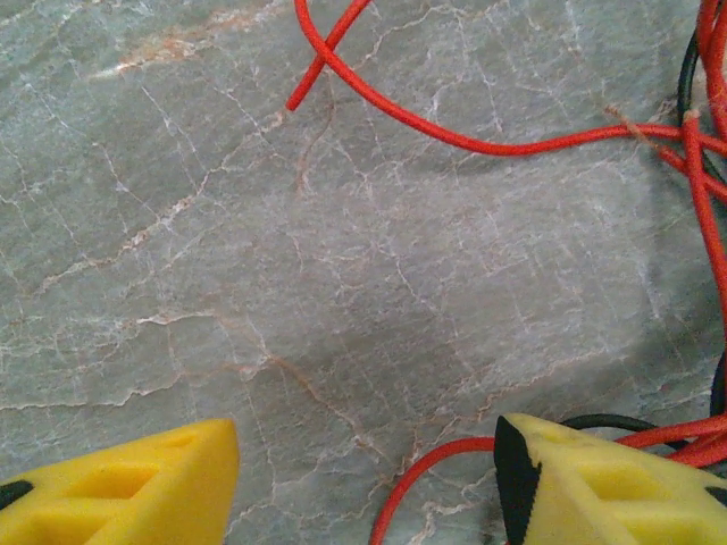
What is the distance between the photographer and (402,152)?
0.133 meters

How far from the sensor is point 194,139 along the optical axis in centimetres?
13.7

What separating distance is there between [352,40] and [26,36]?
0.340ft

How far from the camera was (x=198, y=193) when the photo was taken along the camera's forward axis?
136 millimetres

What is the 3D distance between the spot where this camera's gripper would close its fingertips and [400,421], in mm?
39

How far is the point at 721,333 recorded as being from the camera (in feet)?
0.415

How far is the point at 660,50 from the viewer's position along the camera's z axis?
0.428ft

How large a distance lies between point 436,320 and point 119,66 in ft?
0.413

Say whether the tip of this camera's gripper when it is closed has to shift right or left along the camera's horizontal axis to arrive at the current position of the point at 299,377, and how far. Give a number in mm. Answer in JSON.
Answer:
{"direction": "left", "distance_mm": 19}

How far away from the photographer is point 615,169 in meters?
0.130

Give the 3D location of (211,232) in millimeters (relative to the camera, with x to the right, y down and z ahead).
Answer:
(-44, -13, 135)

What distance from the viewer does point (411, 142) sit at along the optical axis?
0.437 ft

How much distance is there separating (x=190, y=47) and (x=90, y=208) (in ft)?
0.194

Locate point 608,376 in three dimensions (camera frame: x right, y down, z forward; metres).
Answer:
(0.072, 0.030, 0.128)

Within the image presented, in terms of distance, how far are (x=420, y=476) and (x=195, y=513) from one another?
7.3 cm

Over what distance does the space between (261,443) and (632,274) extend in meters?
0.119

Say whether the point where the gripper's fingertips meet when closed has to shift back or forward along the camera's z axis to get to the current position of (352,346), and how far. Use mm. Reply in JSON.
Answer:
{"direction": "forward", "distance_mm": 38}

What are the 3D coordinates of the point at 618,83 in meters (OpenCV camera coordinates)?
(0.077, -0.056, 0.131)

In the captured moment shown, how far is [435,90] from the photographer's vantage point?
0.134 m

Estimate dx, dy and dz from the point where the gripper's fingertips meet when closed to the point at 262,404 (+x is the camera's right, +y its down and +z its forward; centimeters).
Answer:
(-2.9, 0.4, 3.9)

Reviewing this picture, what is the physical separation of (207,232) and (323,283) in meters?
0.039

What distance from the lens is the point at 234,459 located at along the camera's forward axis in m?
0.094
